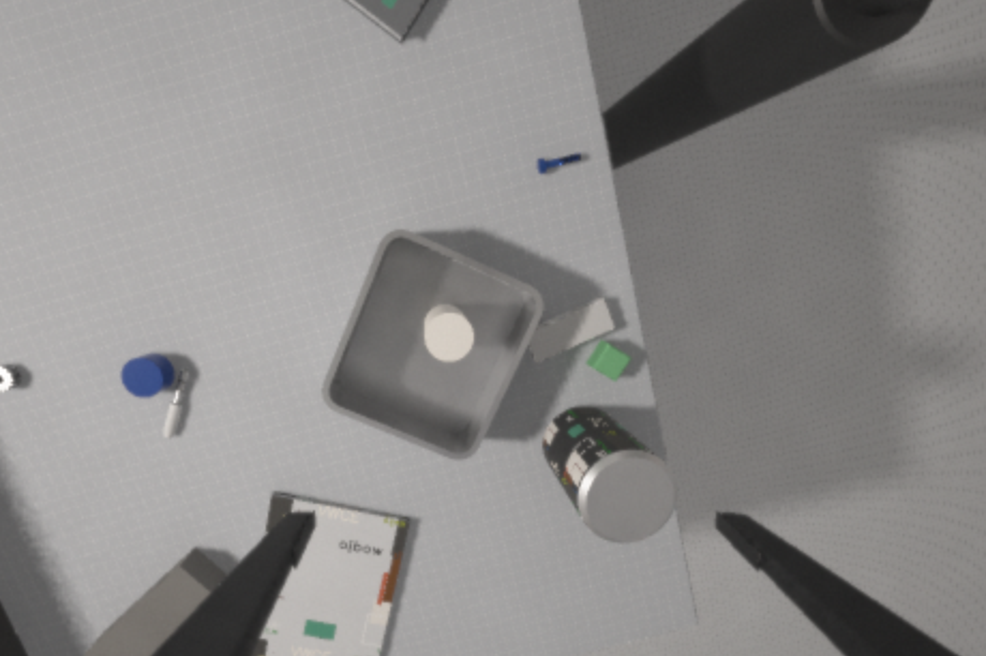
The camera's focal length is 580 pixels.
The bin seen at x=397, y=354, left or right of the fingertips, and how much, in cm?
Approximately 5.5 cm to the left.
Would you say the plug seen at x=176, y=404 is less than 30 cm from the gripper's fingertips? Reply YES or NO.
NO.
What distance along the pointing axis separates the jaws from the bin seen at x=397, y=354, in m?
0.329 m.
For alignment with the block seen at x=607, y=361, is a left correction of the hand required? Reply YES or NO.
NO.
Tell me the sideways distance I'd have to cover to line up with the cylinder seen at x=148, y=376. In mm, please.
Should be 246 mm to the left.
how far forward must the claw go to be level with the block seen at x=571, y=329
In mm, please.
The block seen at x=571, y=329: 323 mm.
